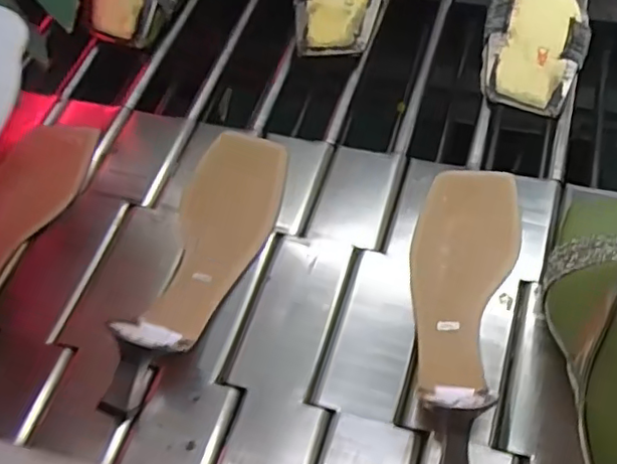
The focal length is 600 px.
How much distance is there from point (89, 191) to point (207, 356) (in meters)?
0.192

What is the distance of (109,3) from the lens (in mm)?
613

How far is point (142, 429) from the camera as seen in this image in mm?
411

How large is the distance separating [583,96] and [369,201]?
0.541m

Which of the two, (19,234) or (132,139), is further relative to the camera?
(132,139)

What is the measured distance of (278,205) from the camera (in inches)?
19.52

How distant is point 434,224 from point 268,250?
13.1 centimetres

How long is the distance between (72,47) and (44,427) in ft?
1.136

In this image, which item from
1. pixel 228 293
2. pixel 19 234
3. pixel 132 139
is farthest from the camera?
pixel 132 139

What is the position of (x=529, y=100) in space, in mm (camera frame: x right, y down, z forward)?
(190, -113, 512)

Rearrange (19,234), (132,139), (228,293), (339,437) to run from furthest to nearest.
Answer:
1. (132,139)
2. (19,234)
3. (228,293)
4. (339,437)

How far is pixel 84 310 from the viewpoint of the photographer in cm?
46.4

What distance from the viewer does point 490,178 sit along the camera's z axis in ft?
1.570

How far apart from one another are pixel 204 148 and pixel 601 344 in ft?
1.180

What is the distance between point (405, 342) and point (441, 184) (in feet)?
0.456

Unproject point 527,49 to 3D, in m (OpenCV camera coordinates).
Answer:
(0.187, -0.155, 0.510)

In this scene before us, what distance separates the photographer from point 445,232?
1.506ft

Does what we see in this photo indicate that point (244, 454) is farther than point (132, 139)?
No

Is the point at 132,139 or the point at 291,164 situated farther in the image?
the point at 132,139

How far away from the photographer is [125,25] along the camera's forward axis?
59.9cm

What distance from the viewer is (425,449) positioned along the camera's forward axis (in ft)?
1.242

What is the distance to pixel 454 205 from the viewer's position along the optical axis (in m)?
0.471

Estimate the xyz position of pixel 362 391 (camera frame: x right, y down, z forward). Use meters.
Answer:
(0.037, 0.108, 0.403)
